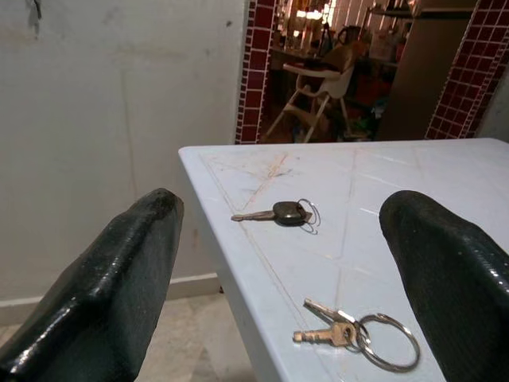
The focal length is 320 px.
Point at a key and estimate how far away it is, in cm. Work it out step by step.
Pixel: (339, 334)
Edges: (293, 334), (355, 334)
Span in pixels = 355 - 293 = 62 px
Physical span ≈ 4.3 cm
Distance from the camera = focal length * physical span / span in pixels = 320 * 4.3 / 62 = 22.2 cm
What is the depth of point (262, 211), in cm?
34.0
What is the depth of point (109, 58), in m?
0.751
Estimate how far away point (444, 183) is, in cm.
48.9
